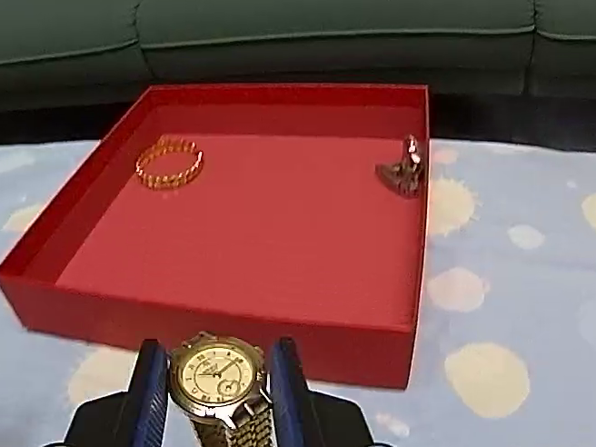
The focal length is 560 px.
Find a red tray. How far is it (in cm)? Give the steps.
Location: (288, 239)
Edge pixels: (55, 196), (424, 239)
Size in pixels = √((424 − 55)² + (239 − 196)²) = 371 px
Real size ≈ 25.0 cm
Depth = focal length × real size ÷ size in pixels = 560 × 25.0 ÷ 371 = 37.7 cm
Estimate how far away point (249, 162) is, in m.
0.451
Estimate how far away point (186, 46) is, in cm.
97.1
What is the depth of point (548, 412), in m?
0.226
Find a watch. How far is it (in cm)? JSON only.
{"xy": [217, 374], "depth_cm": 11.8}
